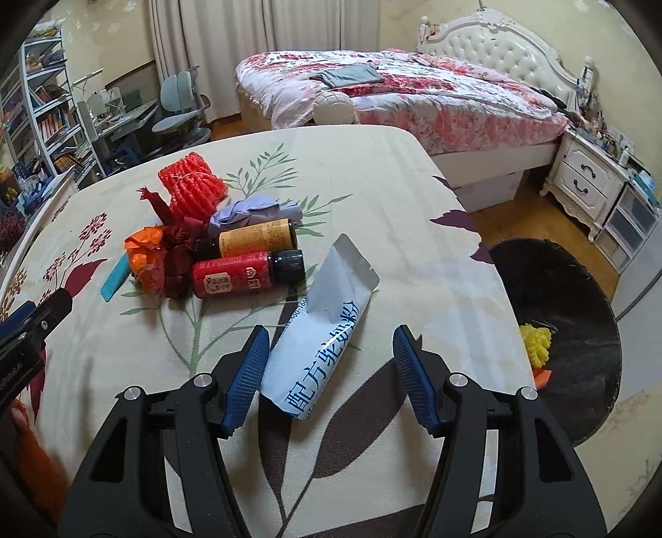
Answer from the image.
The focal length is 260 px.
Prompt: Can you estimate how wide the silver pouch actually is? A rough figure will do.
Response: 3 cm

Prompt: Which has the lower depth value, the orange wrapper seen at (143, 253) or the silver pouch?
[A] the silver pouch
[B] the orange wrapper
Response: [A] the silver pouch

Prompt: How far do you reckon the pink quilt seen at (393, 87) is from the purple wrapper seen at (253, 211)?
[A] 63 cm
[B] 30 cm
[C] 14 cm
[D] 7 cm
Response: [A] 63 cm

